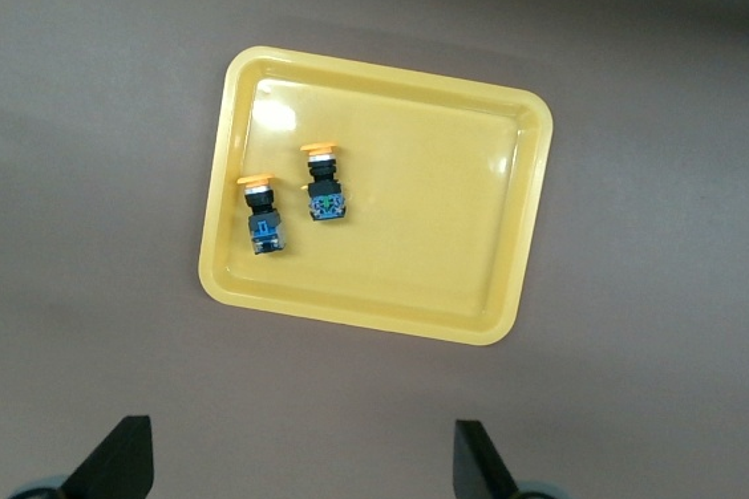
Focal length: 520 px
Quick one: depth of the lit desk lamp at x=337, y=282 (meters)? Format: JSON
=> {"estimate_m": null}
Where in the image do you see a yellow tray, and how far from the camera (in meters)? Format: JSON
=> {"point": [498, 243], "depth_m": 0.552}
